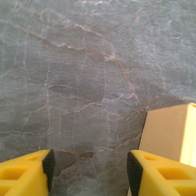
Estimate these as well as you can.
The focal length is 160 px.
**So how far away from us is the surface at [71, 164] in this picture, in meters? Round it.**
0.11 meters.

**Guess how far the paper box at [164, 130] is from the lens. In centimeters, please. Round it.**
11 centimeters.

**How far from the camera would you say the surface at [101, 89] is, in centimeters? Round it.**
13 centimeters.

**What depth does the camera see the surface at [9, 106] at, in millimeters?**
98 millimeters.

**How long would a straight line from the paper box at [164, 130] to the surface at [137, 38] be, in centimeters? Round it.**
9 centimeters.

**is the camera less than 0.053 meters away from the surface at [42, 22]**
No.

